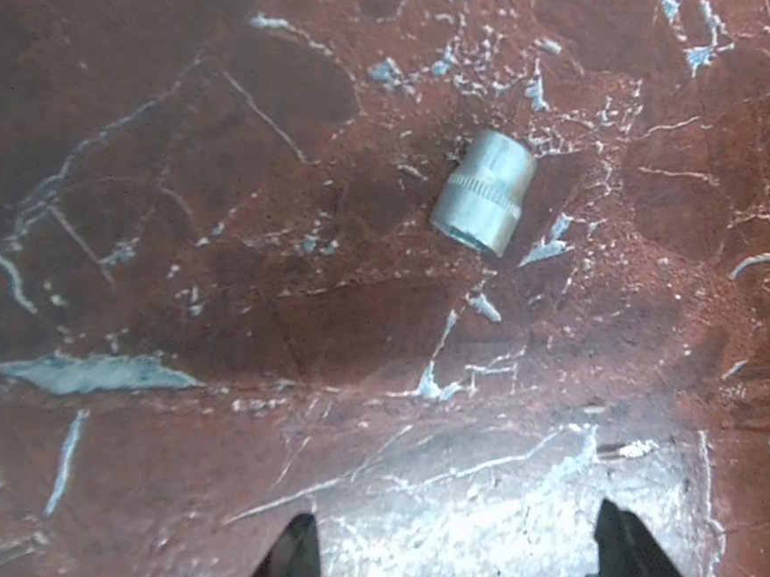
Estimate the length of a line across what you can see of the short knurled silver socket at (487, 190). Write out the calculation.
True size: about 1.7 cm
Edge pixels: (451, 172), (522, 208)
Size in pixels = sqrt((522 - 451)^2 + (208 - 172)^2) = 80 px
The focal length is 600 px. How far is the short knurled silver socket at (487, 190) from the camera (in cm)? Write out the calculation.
Distance from the camera = focal length * true size / size in pixels = 600 * 1.7 / 80 = 12.8 cm
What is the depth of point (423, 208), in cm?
14.1
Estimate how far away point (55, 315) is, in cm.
12.6
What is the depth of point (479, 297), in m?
0.14
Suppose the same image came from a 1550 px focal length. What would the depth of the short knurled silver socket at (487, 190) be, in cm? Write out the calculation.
Distance from the camera = focal length * true size / size in pixels = 1550 * 1.7 / 80 = 32.9 cm
